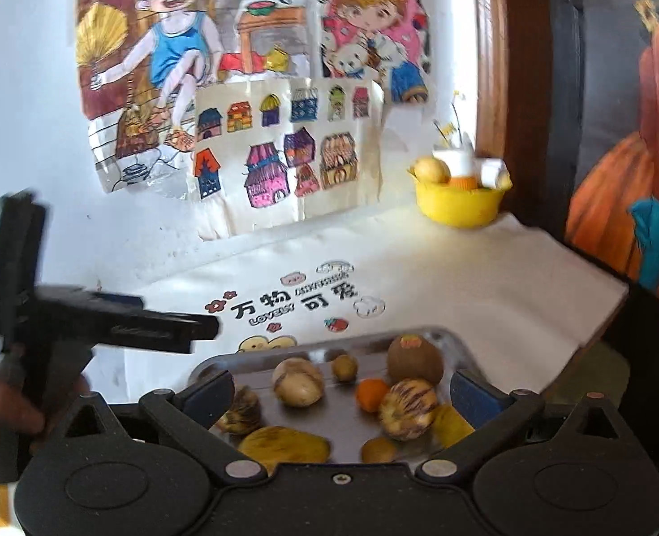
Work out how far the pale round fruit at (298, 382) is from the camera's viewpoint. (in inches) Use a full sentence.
The distance between the lens and the pale round fruit at (298, 382) is 11.9 in.

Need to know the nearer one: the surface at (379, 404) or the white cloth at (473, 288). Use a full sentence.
Of the surface at (379, 404) and the white cloth at (473, 288), the camera is closer to the surface at (379, 404).

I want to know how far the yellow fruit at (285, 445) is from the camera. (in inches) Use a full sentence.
Relative to the camera, the yellow fruit at (285, 445) sits at a depth of 8.9 in.

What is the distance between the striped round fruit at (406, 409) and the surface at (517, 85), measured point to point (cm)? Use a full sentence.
The direct distance between the striped round fruit at (406, 409) and the surface at (517, 85) works out to 69.2 cm.

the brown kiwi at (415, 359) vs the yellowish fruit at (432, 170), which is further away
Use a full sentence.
In this photo, of the brown kiwi at (415, 359) and the yellowish fruit at (432, 170), the more distant one is the yellowish fruit.

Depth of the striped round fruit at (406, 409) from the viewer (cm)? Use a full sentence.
From the lens, the striped round fruit at (406, 409) is about 25.7 cm away.

